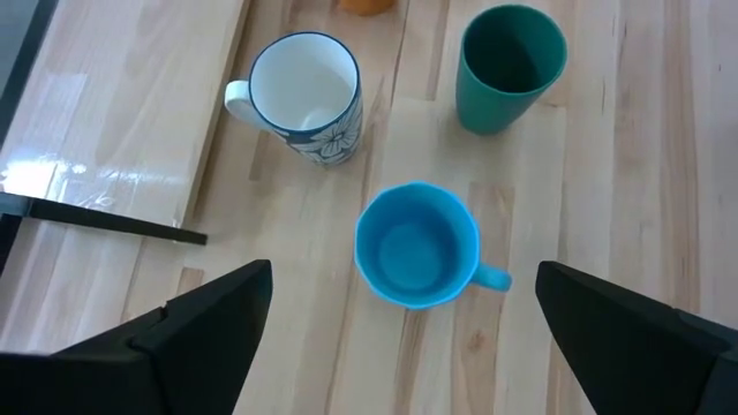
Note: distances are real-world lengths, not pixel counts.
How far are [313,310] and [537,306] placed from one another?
205mm

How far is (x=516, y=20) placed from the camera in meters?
0.29

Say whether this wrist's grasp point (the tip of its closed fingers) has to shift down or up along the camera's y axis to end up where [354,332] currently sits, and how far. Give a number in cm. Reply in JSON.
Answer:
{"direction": "down", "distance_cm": 9.2}

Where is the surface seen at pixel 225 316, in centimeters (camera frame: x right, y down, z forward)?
(-3.2, 2.3, 8.0)

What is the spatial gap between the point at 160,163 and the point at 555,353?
1.289ft

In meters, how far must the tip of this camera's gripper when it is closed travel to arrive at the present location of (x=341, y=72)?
0.23

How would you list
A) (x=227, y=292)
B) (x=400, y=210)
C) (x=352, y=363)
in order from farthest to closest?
1. (x=352, y=363)
2. (x=400, y=210)
3. (x=227, y=292)

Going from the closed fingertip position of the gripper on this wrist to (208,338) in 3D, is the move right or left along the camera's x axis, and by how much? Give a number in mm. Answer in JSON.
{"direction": "left", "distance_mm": 42}

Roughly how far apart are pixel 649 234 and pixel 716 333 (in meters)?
0.34

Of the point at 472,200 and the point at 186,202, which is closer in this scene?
the point at 186,202

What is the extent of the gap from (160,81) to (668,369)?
0.42m

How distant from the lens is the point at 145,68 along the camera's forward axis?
1.183ft

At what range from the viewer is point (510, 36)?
0.31 m

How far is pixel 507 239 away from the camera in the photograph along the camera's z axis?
349mm

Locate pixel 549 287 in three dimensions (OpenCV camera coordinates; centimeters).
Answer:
(4.8, 2.1, 10.1)

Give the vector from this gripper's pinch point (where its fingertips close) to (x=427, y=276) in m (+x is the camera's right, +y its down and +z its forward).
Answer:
(0.040, 0.040, 0.231)

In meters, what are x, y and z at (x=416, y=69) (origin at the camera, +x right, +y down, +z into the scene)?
(0.047, -0.148, 0.391)

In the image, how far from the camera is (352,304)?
34.6 centimetres

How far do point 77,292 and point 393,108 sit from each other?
1.194 feet

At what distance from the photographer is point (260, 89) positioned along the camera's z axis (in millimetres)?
287

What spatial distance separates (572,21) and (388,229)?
0.977ft

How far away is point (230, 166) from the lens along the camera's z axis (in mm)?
381

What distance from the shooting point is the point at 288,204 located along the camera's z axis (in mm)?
370

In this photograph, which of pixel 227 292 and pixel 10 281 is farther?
pixel 10 281

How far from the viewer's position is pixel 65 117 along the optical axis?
35.6cm

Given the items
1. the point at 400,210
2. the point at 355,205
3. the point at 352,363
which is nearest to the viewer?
the point at 400,210

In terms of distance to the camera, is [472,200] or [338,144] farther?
[472,200]
